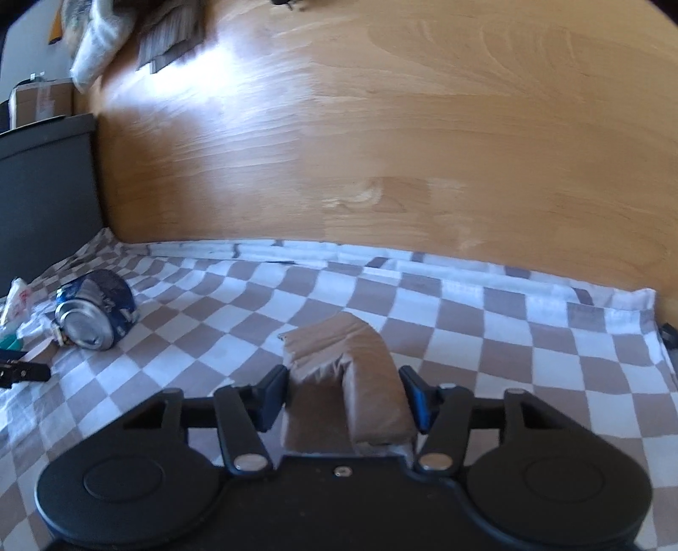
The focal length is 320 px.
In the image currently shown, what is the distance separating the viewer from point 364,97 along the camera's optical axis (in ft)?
0.82

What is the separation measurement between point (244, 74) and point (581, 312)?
0.42 metres

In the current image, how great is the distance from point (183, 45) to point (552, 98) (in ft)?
1.43

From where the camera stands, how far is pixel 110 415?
0.16 metres

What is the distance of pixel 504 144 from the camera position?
21.5 cm

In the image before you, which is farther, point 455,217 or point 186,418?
point 455,217

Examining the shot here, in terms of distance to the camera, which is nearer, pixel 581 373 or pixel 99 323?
pixel 581 373

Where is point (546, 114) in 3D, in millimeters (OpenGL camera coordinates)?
(161, 145, -186)

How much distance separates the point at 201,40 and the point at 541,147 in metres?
0.42

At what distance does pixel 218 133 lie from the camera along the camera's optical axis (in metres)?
0.34

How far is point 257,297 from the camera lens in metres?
0.30

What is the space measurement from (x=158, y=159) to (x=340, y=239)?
347 millimetres

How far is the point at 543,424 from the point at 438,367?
0.13 metres

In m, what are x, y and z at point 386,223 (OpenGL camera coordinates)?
(0.038, 0.067, -0.296)

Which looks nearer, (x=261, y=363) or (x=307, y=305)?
(x=261, y=363)

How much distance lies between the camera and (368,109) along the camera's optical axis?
9.96 inches

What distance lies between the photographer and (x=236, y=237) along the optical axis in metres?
0.40

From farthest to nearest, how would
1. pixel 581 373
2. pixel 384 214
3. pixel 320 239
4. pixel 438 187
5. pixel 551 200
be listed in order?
pixel 320 239 → pixel 384 214 → pixel 438 187 → pixel 551 200 → pixel 581 373

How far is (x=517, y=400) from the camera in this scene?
0.259 feet

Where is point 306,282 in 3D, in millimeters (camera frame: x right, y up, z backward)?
(-40, 12, -311)

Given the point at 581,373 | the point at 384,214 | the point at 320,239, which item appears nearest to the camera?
the point at 581,373

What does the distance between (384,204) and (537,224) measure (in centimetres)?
14.2

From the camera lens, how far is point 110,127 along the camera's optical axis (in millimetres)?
448
